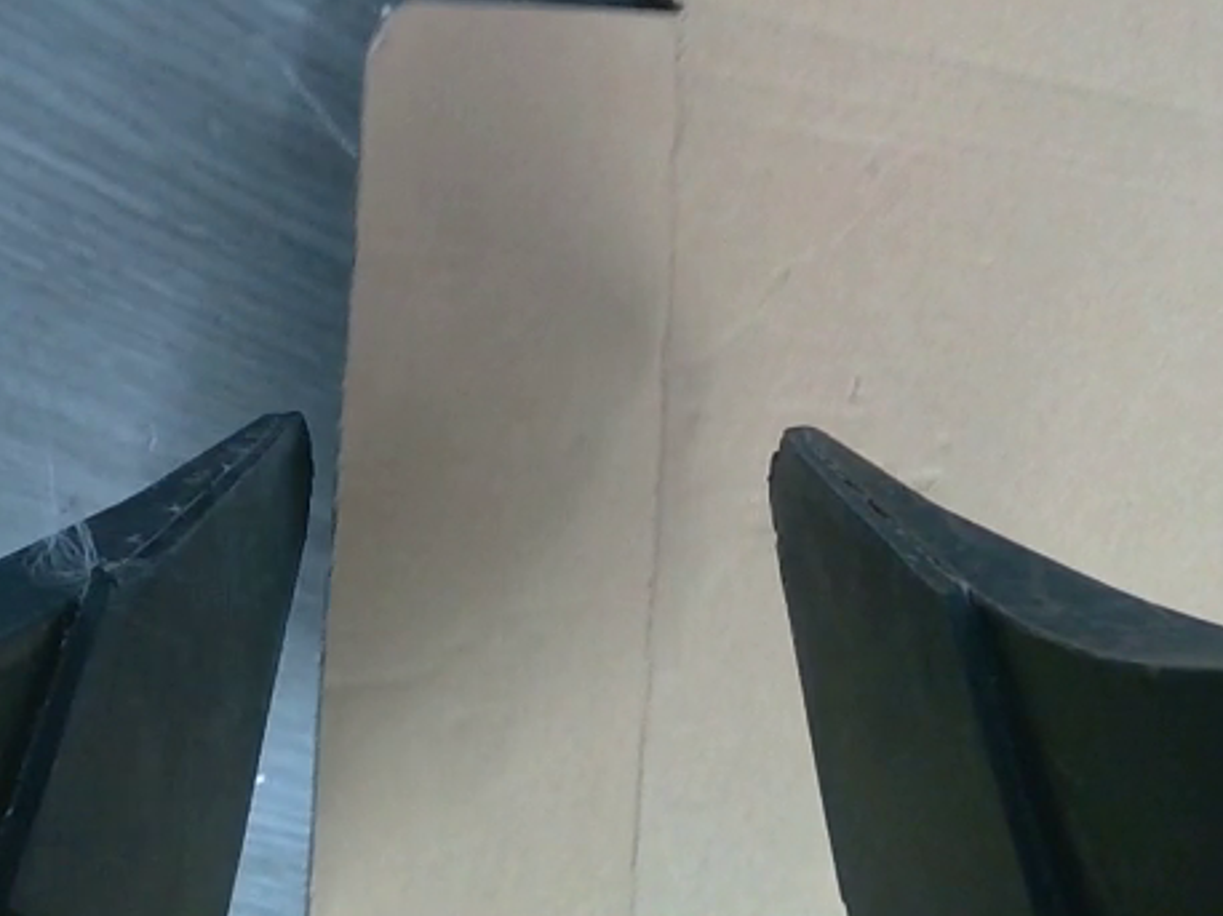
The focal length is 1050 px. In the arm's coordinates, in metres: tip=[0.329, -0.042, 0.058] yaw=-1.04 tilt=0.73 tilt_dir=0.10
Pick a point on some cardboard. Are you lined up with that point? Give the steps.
Cardboard: at (992, 174)
Where the gripper would land, going straight down: (457, 365)
Error right in the picture ≈ 0.114 m
Error up in the picture ≈ 0.030 m
Picture right, in the arm's axes = (cos(yaw), sin(yaw)) = (cos(-1.04), sin(-1.04)) = (0.506, -0.862)
Picture up, in the arm's axes = (-sin(yaw), cos(yaw)) = (0.862, 0.506)
Move = error right × picture right + error up × picture up = 0.114 × (0.506, -0.862) + 0.030 × (0.862, 0.506) = (0.084, -0.083) m
New position = tip + move = (0.329, -0.042) + (0.084, -0.083) = (0.413, -0.125) m
Distance to move = √(0.084² + (-0.083)²) = 0.118 m
Lined up (within 0.02 m)? 0.118 ≥ 0.02, so no
